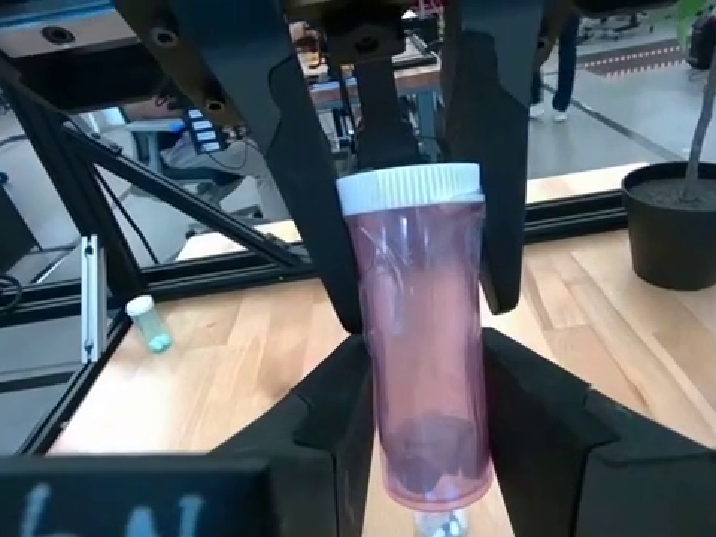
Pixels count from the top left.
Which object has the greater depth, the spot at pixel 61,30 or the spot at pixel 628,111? spot at pixel 628,111
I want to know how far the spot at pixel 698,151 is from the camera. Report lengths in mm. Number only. 420
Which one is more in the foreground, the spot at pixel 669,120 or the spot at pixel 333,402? spot at pixel 333,402
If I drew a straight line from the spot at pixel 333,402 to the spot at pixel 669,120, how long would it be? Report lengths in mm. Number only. 4023
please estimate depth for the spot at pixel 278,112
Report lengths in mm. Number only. 91
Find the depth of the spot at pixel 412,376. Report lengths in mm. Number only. 85
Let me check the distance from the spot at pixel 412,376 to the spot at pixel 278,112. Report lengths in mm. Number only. 55
